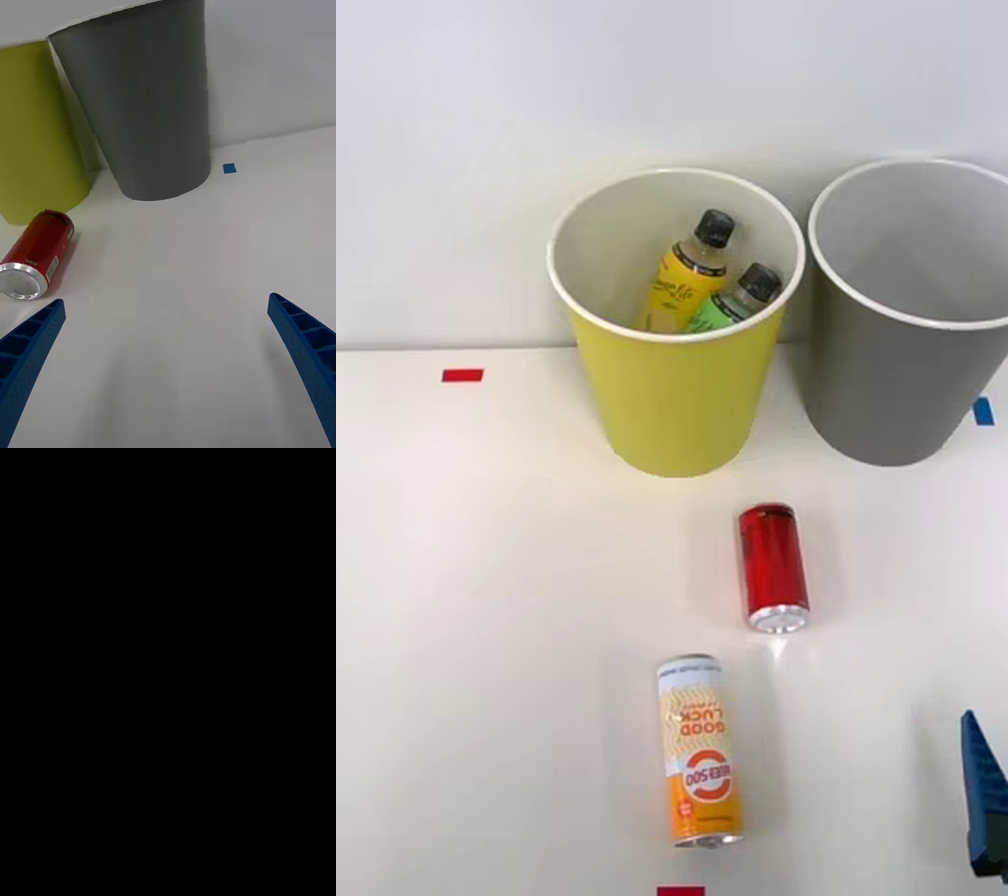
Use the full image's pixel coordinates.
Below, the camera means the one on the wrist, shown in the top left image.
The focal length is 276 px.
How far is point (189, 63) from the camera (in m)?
0.319
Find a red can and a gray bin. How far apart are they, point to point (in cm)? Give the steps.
Red can: pixel (36, 255), depth ≈ 28.0 cm
Gray bin: pixel (147, 106), depth ≈ 32.5 cm
Offset across the image ≈ 20.5 cm
Depth offset = 32.5 − 28.0 = 4.5 cm
Total distance = √(offset across the image² + depth offset²) = √(20.5² + 4.5²) = 21.0 cm
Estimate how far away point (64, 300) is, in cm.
28.1
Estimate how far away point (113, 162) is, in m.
0.398
